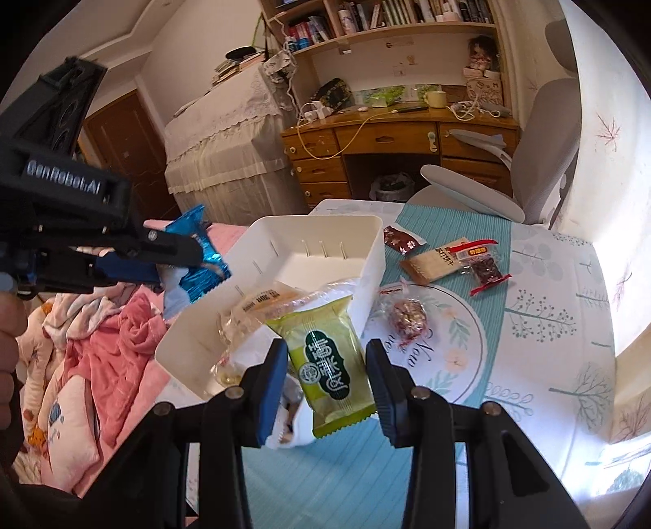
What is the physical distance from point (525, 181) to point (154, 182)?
11.988 feet

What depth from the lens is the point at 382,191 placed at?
4.667 ft

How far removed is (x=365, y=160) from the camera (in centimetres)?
134.8

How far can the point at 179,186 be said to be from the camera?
190.4cm

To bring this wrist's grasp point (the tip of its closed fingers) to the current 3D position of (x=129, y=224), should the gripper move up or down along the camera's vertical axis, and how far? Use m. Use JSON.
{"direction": "up", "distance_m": 0.061}

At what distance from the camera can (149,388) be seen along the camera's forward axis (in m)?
0.510

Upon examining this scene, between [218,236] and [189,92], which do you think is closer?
[218,236]

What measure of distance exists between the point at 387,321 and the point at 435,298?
0.079 metres

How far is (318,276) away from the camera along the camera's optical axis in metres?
0.428

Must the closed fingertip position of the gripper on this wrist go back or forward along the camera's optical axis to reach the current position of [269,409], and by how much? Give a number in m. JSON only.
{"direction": "back", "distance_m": 0.047}

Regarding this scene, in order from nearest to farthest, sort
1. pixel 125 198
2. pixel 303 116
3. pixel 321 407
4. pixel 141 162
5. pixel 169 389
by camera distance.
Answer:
pixel 125 198, pixel 321 407, pixel 169 389, pixel 303 116, pixel 141 162

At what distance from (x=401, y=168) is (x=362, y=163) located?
1.064 ft

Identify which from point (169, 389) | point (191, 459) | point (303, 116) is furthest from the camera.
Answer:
point (303, 116)

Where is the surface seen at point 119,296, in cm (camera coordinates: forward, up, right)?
(85.2, -7.1, -95.2)

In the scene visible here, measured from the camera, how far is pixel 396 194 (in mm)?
1400

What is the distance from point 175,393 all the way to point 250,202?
4.891ft

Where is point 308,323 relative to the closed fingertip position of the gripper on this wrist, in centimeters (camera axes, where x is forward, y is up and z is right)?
(0.0, 1.4, -1.1)

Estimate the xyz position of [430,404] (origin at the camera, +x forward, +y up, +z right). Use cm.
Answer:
(7.1, -4.1, 3.5)

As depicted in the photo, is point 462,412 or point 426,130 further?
point 426,130

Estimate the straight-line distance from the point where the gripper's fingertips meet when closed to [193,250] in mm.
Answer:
96

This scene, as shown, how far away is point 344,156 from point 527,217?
969 mm

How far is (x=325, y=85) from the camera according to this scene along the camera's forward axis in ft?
3.947

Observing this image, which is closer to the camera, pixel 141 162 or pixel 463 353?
pixel 463 353

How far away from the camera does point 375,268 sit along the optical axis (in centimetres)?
32.6

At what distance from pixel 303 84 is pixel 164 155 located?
8.150ft

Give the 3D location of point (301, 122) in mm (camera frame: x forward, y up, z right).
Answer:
(1239, 925, -146)

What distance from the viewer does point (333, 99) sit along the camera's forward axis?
1229mm
